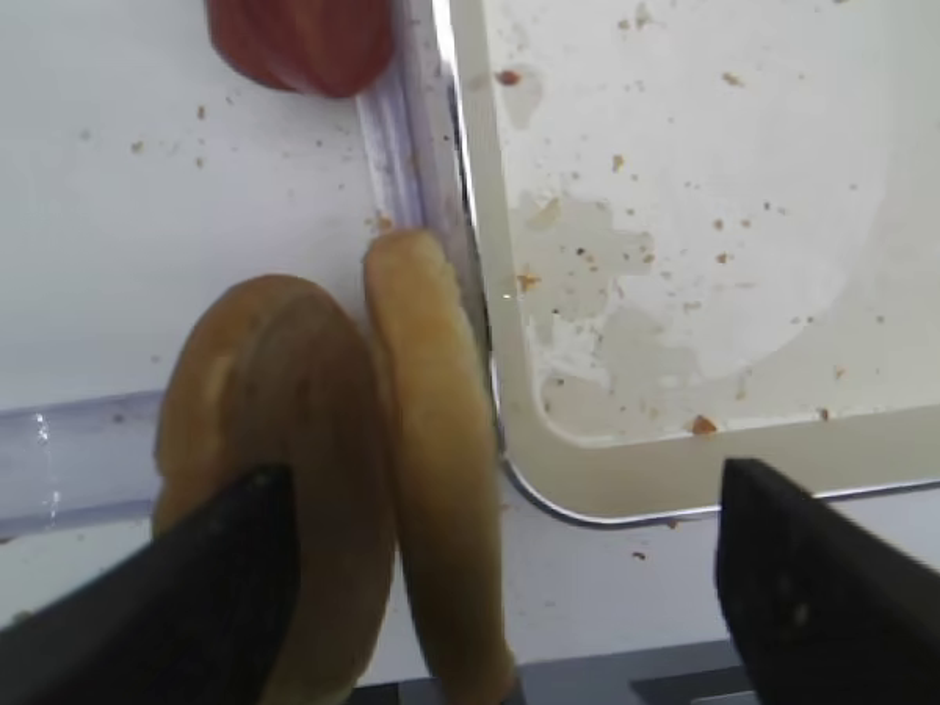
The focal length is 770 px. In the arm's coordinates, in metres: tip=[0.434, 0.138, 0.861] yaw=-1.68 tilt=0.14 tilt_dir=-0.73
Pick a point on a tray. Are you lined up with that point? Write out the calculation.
Tray: at (737, 220)
Where the gripper would land: (509, 516)
Offset right in the image ~ 0.066 m
Offset up in the image ~ 0.036 m
Image right, in the arm's axes = (cos(yaw), sin(yaw)) = (cos(-1.68), sin(-1.68)) = (-0.109, -0.994)
Image up, in the arm's axes = (-sin(yaw), cos(yaw)) = (0.994, -0.109)
Move = offset right * image right + offset up * image up = 0.066 * (-0.109, -0.994) + 0.036 * (0.994, -0.109) = (0.029, -0.070) m
New position = tip + move = (0.434, 0.138) + (0.029, -0.070) = (0.463, 0.068) m
Length of the move = sqrt(0.029**2 + (-0.070)**2) = 0.076 m
Lined up (within 0.02 m)? 0.076 >= 0.02, so no
